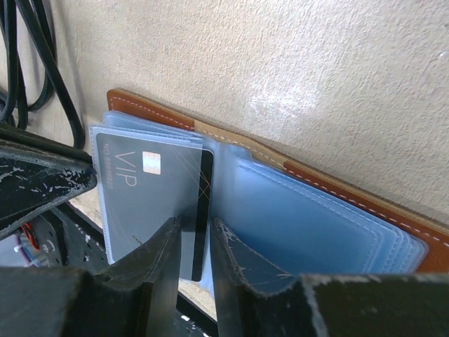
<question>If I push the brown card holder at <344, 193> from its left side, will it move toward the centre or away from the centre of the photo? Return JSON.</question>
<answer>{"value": "away from the centre"}</answer>
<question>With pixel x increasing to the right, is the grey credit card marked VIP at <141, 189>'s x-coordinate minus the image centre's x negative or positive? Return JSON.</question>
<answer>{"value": "negative"}</answer>
